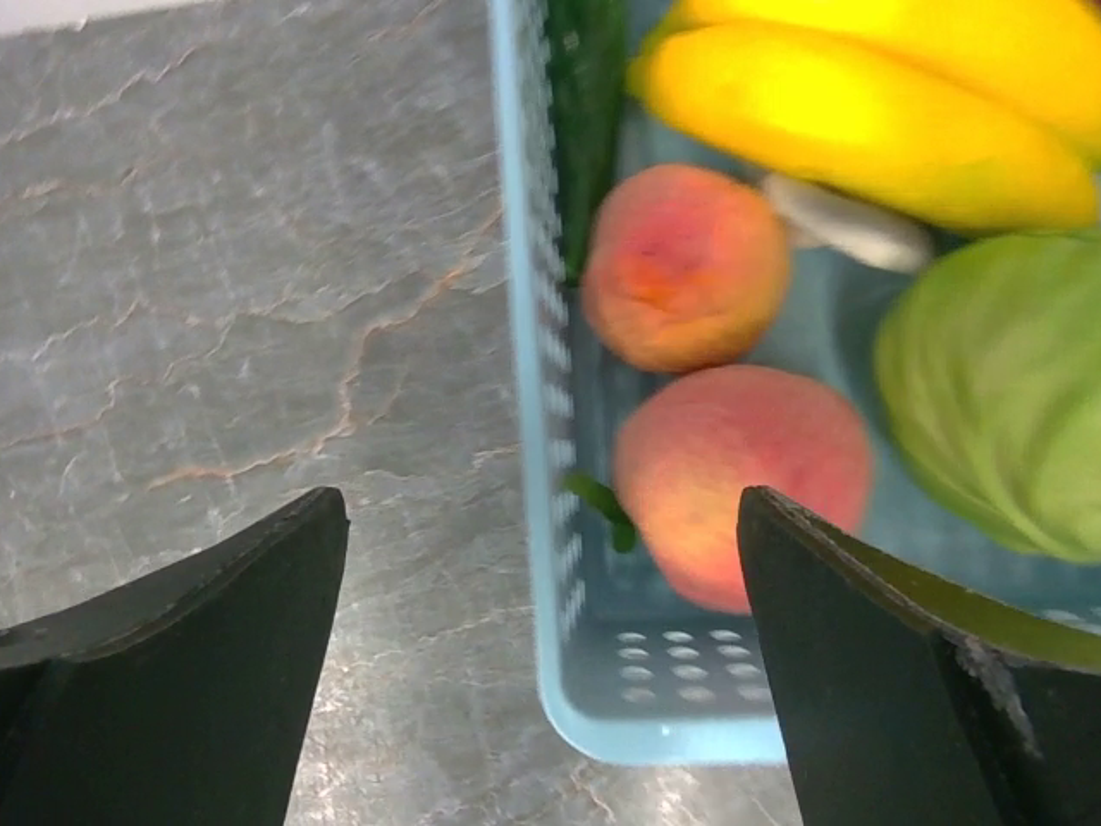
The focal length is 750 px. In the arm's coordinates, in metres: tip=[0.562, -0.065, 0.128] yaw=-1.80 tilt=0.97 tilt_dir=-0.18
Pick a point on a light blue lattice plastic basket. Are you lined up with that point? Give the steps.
Light blue lattice plastic basket: at (566, 697)
Spot straight below the gripper: (550, 495)
Error right in the image ≈ 0.004 m
Error up in the image ≈ -0.048 m
Image right, in the arm's axes = (cos(yaw), sin(yaw)) = (cos(-1.80), sin(-1.80)) = (-0.227, -0.974)
Image up, in the arm's axes = (-sin(yaw), cos(yaw)) = (0.974, -0.227)
Move = error right × image right + error up × image up = 0.004 × (-0.227, -0.974) + (-0.048) × (0.974, -0.227) = (-0.048, 0.007) m
New position = tip + move = (0.562, -0.065) + (-0.048, 0.007) = (0.514, -0.058) m
Distance to move = √((-0.048)² + 0.007²) = 0.049 m
Lined up (within 0.02 m)? 0.049 ≥ 0.02, so no
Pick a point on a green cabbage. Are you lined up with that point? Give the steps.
Green cabbage: at (1096, 396)
Spot straight below the gripper: (550, 495)
Error right in the image ≈ 0.121 m
Error up in the image ≈ 0.022 m
Image right, in the arm's axes = (cos(yaw), sin(yaw)) = (cos(-1.80), sin(-1.80)) = (-0.227, -0.974)
Image up, in the arm's axes = (-sin(yaw), cos(yaw)) = (0.974, -0.227)
Move = error right × image right + error up × image up = 0.121 × (-0.227, -0.974) + 0.022 × (0.974, -0.227) = (-0.006, -0.123) m
New position = tip + move = (0.562, -0.065) + (-0.006, -0.123) = (0.556, -0.188) m
Distance to move = √((-0.006)² + (-0.123)²) = 0.123 m
Lined up (within 0.02 m)? 0.123 ≥ 0.02, so no
